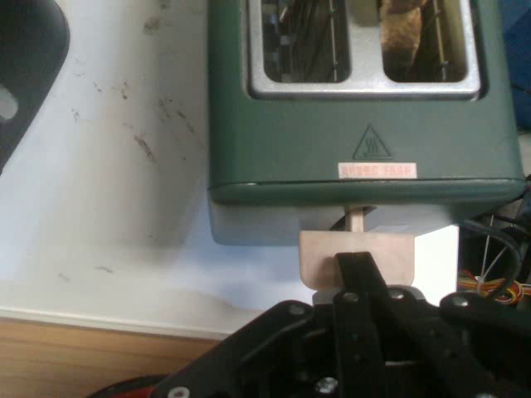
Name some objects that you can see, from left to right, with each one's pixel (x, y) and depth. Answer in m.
- black plastic object: [35, 39], 0.311 m
- green toaster: [400, 112], 0.195 m

